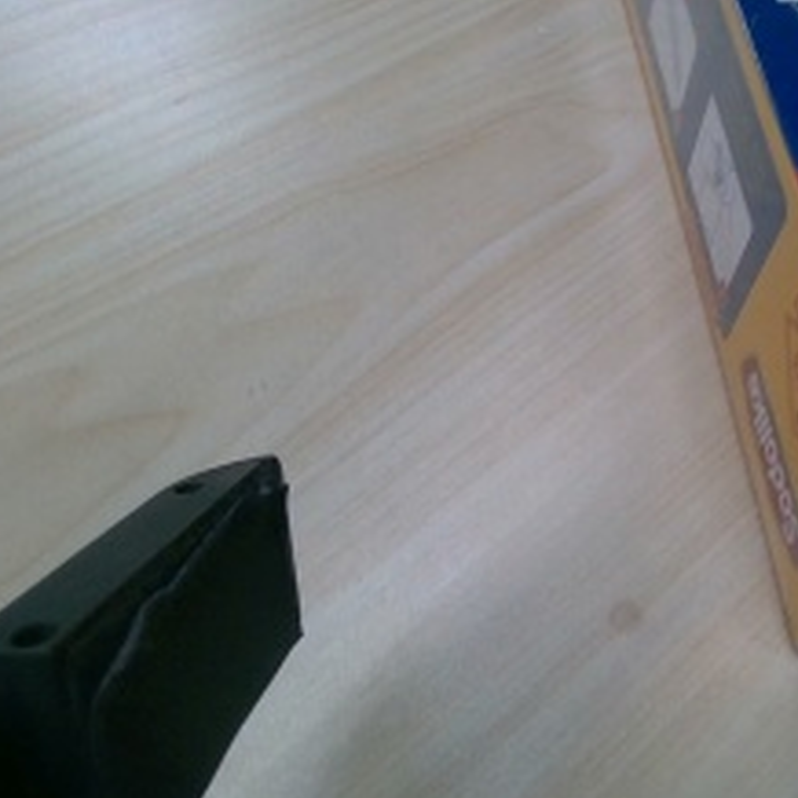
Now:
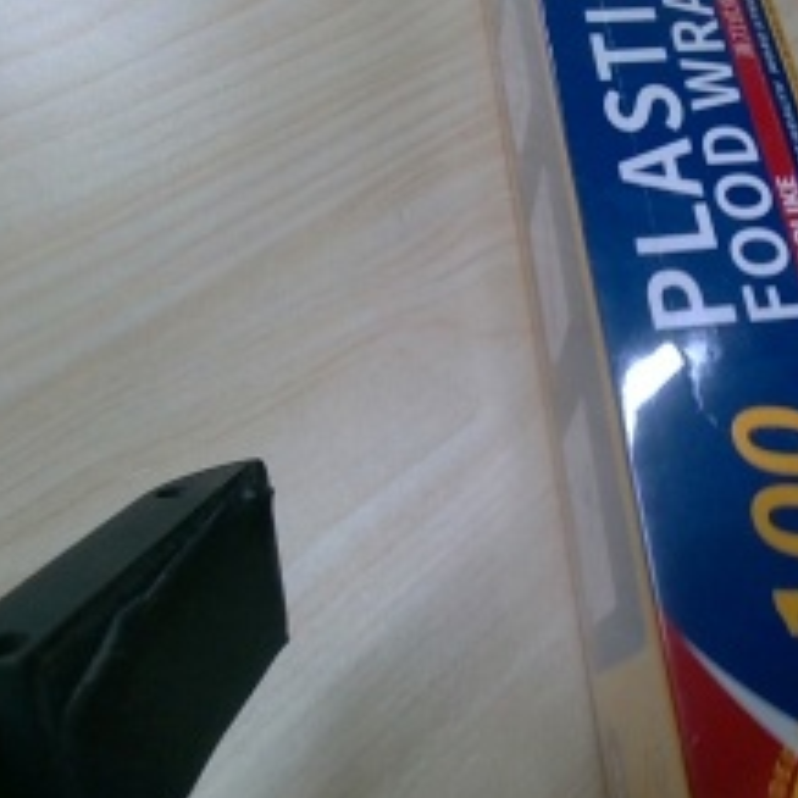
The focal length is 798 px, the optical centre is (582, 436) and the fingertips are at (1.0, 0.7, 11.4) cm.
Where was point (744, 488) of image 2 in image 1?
out of view
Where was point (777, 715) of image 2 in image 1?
out of view
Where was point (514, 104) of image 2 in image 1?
out of view
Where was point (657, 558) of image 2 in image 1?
[788, 133]
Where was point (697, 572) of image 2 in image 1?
out of view
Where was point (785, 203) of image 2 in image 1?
out of view
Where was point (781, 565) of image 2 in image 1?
out of view
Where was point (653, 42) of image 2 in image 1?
out of view
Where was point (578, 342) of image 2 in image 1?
[707, 54]
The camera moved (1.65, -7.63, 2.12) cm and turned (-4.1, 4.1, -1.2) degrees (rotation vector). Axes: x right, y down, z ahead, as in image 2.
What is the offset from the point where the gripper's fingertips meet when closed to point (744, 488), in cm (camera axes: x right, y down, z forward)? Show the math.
Match in image 1: out of view, so can't triangulate
Estimated depth ≈ 11.7 cm
Right of the camera = (x − centre x) × depth / focal length = (744 − 582) × 11.7 / 798 = 2.4 cm
Down from the camera = (y − centre y) × depth / focal length = (488 − 436) × 11.7 / 798 = 0.8 cm
From the fingertips = (right, down, depth) − fingertips = (2.4, 0.8, 11.7) − (1.0, 0.7, 11.4) = (1.4, 0.1, 0.3) cm
Between the fingers? yes
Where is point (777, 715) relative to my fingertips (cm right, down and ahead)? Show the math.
Match in image 1: out of view, so can't triangulate
Estimated depth ≈ 10.5 cm
Right of the camera = (x − centre x) × depth / focal length = (777 − 582) × 10.5 / 798 = 2.6 cm
Down from the camera = (y − centre y) × depth / focal length = (715 − 436) × 10.5 / 798 = 3.7 cm
From the fingertips = (right, down, depth) − fingertips = (2.6, 3.7, 10.5) − (1.0, 0.7, 11.4) = (1.6, 3.0, -0.9) cm
Between the fingers? no
